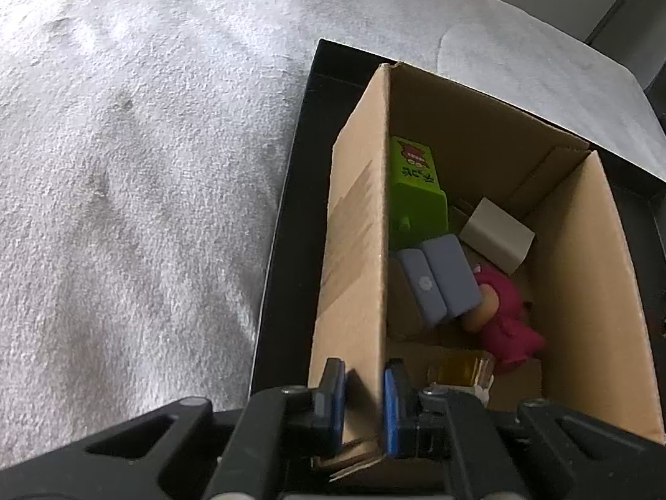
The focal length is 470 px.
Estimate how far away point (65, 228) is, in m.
0.222
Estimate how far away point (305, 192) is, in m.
0.282
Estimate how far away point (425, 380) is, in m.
0.237
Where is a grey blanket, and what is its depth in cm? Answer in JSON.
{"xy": [63, 155], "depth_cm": 24.2}
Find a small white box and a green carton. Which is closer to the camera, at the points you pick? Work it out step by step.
Small white box: pixel (499, 233), depth ≈ 29.9 cm
Green carton: pixel (418, 198), depth ≈ 25.0 cm
Compare the depths: 25.0 < 29.9
Closer: green carton
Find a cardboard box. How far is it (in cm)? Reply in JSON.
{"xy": [586, 292], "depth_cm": 25.4}
